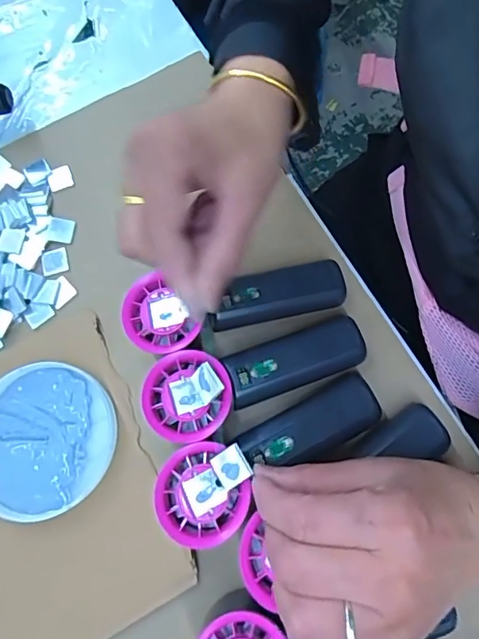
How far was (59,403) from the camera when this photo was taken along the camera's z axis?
0.378 meters

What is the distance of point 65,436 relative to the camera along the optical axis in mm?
374

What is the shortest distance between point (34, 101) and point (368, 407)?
0.398m

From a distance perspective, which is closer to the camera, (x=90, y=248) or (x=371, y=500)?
(x=371, y=500)

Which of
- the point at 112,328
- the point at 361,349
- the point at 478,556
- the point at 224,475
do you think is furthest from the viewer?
the point at 112,328

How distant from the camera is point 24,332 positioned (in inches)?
15.45

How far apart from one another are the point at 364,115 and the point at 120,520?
115.5cm

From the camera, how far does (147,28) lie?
450mm

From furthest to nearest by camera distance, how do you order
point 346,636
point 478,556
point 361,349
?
point 361,349 > point 478,556 > point 346,636

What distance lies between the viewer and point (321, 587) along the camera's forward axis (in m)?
0.246

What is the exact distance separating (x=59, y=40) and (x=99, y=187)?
0.593ft

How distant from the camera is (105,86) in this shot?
1.435 ft

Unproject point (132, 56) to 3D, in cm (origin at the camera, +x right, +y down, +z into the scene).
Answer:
(-10.4, -25.8, 44.5)

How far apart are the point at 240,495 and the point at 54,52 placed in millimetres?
434

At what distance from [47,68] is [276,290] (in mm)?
321

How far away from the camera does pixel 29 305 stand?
39.5cm

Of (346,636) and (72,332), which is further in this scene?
(72,332)

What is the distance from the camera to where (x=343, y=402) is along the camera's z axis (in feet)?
1.120

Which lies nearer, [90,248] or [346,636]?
[346,636]

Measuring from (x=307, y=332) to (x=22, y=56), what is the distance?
386mm

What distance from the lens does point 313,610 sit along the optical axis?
244 millimetres

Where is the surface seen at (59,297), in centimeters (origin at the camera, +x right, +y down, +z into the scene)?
(-14.2, -2.1, 39.7)

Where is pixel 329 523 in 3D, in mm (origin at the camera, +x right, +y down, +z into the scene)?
(43, 93, 247)
